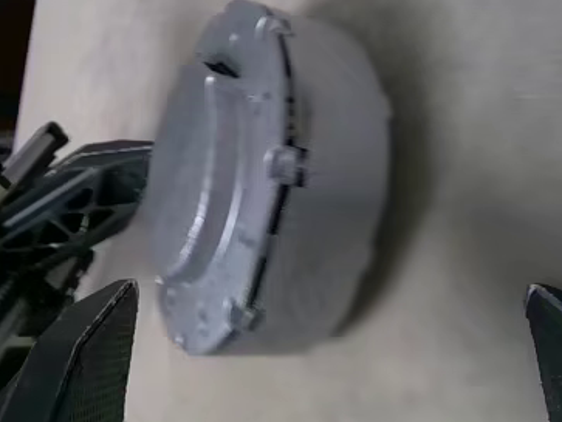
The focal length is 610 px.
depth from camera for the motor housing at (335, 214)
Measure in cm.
11.8 centimetres
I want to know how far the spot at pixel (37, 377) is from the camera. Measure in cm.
7.2 centimetres
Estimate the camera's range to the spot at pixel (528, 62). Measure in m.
0.108 metres
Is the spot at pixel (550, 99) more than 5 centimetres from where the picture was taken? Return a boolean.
True
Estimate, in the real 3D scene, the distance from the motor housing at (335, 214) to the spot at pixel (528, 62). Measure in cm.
4.4 centimetres
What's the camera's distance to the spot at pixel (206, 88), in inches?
5.0 inches
